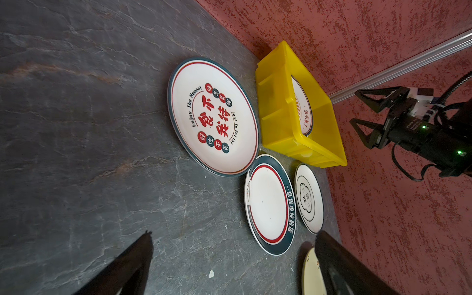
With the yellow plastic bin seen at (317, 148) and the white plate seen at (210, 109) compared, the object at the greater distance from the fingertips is the yellow plastic bin.
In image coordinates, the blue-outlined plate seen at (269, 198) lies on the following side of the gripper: right.
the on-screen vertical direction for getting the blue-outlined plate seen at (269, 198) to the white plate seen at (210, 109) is up
